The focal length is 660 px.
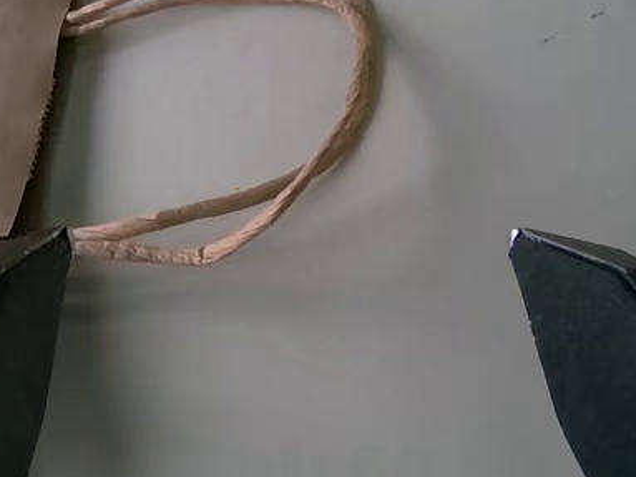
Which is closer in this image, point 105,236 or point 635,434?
point 635,434

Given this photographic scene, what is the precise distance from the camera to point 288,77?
0.15 m

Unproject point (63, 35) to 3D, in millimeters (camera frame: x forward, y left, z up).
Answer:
(177, 71, 57)

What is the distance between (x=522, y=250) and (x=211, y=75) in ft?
0.29

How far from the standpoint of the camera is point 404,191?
0.442ft

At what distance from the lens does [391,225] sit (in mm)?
133

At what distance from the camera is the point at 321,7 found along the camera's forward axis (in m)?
0.16

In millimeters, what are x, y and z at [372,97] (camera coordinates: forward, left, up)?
(144, -12, 31)

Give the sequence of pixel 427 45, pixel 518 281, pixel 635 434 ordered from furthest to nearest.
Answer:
pixel 427 45 → pixel 518 281 → pixel 635 434

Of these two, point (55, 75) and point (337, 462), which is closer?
point (337, 462)

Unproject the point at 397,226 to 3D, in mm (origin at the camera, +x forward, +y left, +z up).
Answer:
(133, -15, 2)

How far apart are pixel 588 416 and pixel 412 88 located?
79mm

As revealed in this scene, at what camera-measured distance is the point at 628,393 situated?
79mm

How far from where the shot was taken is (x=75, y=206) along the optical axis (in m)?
0.16

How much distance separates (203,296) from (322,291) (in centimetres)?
2.6

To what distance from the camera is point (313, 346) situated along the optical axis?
0.13 meters

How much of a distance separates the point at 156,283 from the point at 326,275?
3.8 cm

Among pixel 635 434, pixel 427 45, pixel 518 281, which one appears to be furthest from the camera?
pixel 427 45

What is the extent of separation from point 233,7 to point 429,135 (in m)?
0.06

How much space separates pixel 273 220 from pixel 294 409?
1.56 inches

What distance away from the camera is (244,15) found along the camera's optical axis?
163 mm

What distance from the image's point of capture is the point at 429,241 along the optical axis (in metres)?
0.13

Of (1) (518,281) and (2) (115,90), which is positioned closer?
(1) (518,281)
